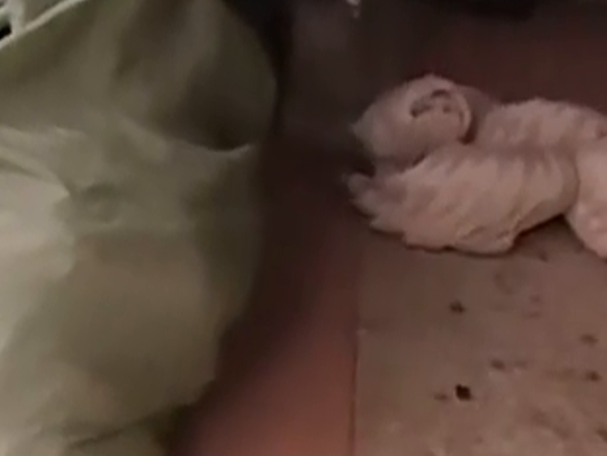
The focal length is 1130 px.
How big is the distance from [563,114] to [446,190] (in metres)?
0.233

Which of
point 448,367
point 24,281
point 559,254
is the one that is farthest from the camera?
point 559,254

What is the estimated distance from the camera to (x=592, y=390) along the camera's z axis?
1.497 meters

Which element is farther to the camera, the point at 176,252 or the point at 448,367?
the point at 448,367

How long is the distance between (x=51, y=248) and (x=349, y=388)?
578 millimetres

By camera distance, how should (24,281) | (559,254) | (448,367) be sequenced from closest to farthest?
(24,281)
(448,367)
(559,254)

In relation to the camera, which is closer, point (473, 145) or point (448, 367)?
point (448, 367)

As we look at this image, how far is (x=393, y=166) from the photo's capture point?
6.157 ft

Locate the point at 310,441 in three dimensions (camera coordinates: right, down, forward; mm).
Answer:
(9, 284, 1516)

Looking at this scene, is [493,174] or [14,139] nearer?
[14,139]

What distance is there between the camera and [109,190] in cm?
114.1

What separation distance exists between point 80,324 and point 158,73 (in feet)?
0.950

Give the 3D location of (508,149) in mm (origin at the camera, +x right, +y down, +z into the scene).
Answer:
(336, -129, 1854)

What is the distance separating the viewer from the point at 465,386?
1.503 metres

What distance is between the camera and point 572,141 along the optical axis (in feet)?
5.929

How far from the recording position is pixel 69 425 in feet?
3.656

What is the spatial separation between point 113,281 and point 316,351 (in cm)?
47.4

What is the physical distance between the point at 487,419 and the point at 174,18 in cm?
61.5

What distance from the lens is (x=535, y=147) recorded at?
180.6 centimetres

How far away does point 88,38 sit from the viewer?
119.4 cm

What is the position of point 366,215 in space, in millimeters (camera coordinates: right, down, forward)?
(99, -20, 1774)

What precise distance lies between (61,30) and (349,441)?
681 millimetres

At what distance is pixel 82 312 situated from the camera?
3.835ft
